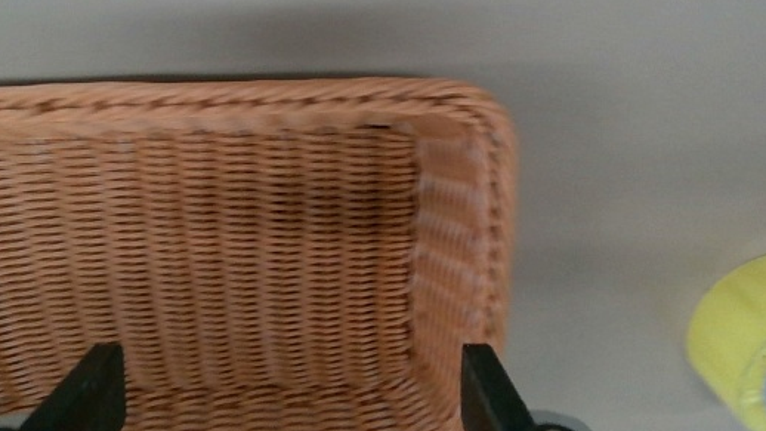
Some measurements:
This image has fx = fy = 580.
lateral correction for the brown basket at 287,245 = Left
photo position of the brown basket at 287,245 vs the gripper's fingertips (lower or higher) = Higher
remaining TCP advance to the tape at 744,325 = 0.162 meters
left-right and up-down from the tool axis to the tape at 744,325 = 0.251 meters right, 0.060 meters down
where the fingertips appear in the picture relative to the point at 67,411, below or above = Above
